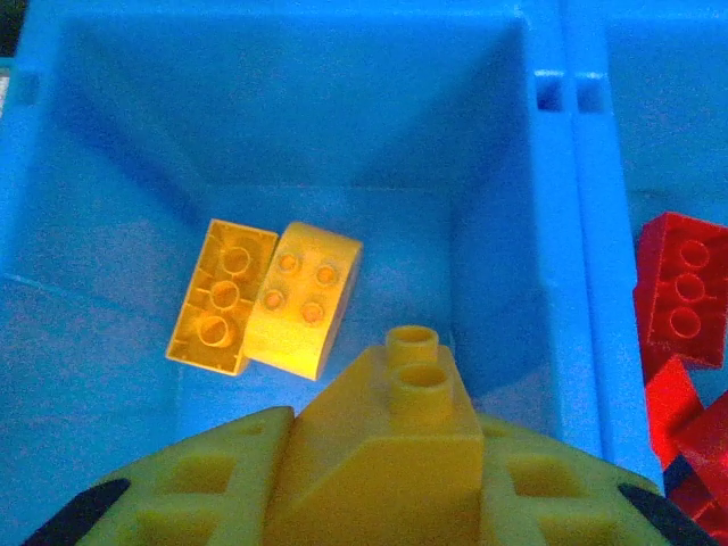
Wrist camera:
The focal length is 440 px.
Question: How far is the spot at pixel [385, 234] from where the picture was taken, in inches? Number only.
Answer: 8.7

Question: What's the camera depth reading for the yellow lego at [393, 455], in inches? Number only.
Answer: 2.3

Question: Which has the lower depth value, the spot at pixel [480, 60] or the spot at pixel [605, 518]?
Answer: spot at pixel [605, 518]

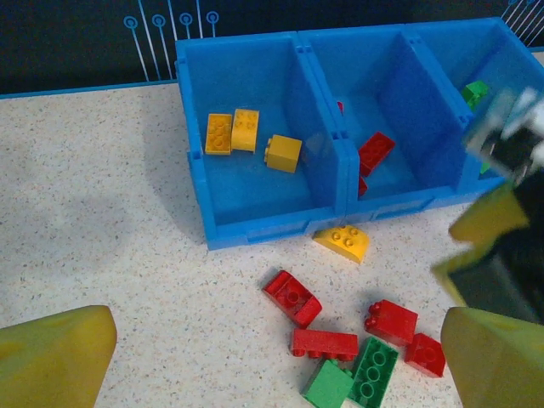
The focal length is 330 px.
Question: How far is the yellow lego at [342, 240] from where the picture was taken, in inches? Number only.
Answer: 15.3

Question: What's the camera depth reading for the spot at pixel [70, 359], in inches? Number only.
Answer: 3.0

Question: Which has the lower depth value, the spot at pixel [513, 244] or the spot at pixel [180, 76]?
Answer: spot at pixel [513, 244]

